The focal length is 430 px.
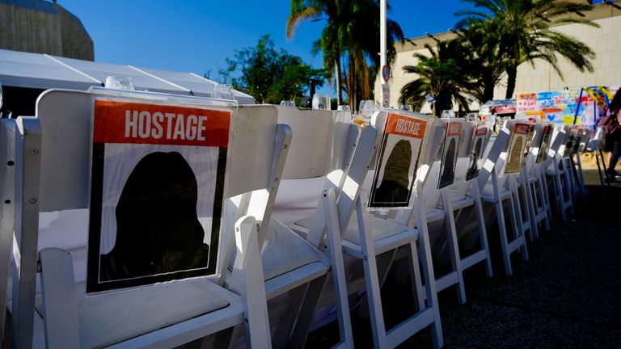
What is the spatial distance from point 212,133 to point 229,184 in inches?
5.6

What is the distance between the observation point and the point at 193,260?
3.38 feet

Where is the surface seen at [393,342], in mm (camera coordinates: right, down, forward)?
(335, 681, 1720)

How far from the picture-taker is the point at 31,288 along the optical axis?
2.65ft

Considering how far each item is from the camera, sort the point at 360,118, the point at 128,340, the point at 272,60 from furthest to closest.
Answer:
1. the point at 272,60
2. the point at 360,118
3. the point at 128,340

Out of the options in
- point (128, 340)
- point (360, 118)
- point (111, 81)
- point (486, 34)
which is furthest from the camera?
point (486, 34)

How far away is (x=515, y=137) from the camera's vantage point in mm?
3209

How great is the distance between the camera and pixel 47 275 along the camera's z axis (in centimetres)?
82

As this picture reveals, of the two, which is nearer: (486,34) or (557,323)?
(557,323)

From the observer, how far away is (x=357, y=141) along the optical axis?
5.12 feet

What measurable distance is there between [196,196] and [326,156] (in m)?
0.58

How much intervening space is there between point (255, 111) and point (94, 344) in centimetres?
63

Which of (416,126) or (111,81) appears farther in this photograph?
(416,126)

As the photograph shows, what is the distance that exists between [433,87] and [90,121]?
1195 inches

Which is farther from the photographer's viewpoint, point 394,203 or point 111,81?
point 394,203

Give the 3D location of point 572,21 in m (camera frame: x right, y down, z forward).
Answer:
(12.54, -7.32, 20.36)

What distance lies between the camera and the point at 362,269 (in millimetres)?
2133

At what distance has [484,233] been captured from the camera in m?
2.84

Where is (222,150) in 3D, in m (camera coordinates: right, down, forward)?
(-0.21, -0.06, 1.00)

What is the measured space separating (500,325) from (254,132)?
1.77 m

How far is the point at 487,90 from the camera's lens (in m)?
25.7

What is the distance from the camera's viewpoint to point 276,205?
6.29 ft

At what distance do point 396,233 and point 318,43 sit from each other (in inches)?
936
